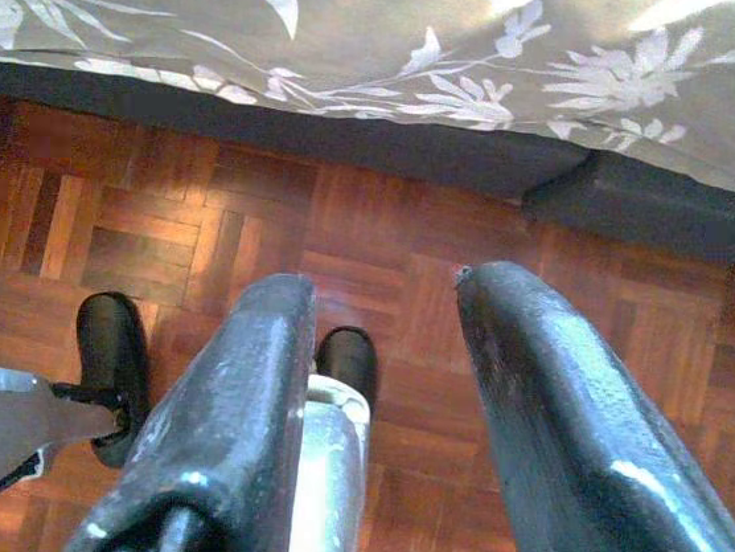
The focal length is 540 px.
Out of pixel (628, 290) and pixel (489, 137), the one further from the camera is pixel (628, 290).
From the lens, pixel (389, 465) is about 676 mm away.
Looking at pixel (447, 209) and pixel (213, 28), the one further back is pixel (447, 209).
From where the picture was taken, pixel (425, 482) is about 677 mm away.
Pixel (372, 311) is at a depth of 676 mm.
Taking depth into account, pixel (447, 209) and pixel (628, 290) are 258 mm apart.
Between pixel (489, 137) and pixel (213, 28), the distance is 227 mm.
